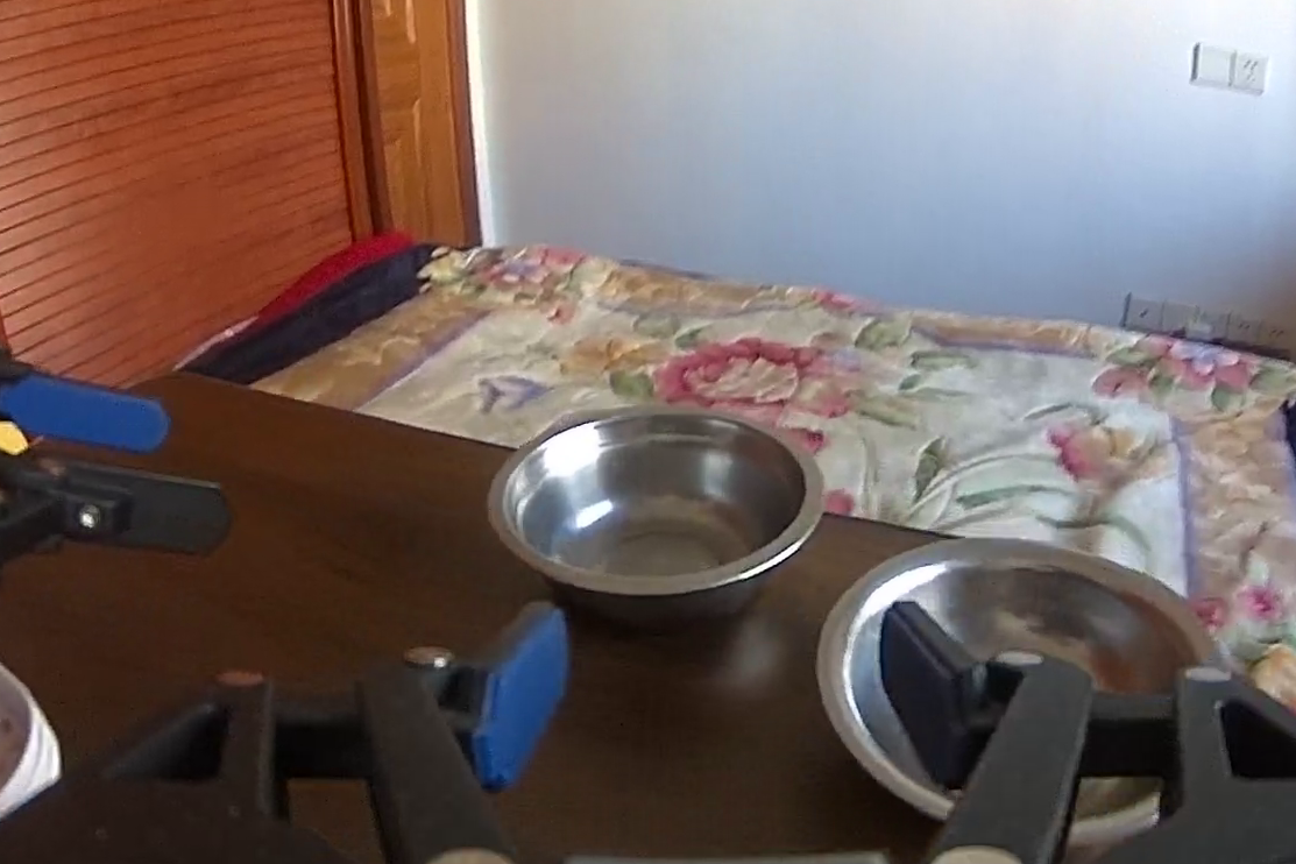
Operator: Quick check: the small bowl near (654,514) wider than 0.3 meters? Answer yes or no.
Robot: no
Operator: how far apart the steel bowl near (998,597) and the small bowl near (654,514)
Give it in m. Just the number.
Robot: 0.150
